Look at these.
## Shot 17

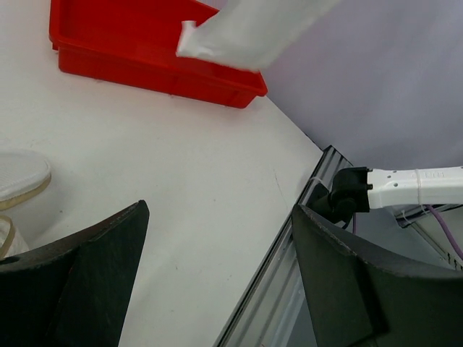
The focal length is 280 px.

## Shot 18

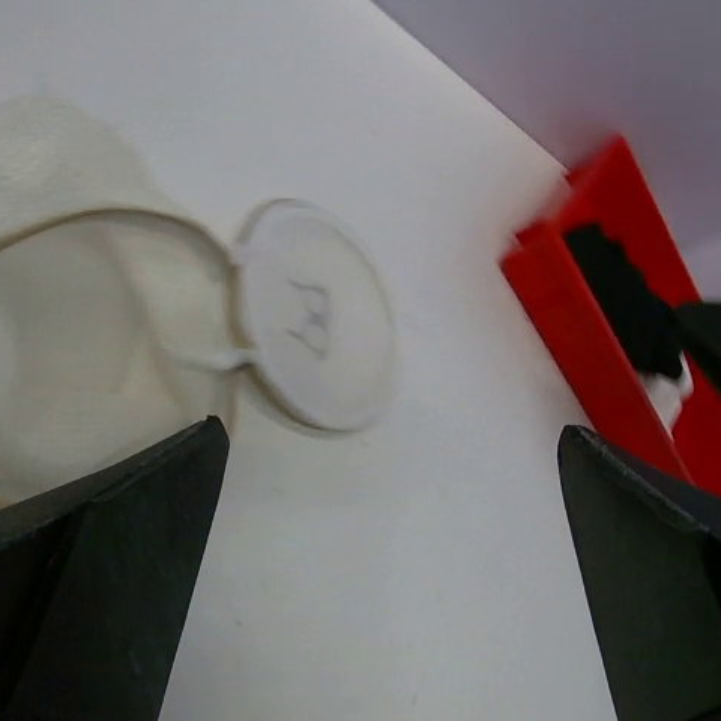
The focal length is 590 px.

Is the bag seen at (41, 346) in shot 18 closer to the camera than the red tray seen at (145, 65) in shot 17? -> yes
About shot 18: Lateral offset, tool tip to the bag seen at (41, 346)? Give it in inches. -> 6.8 in to the left
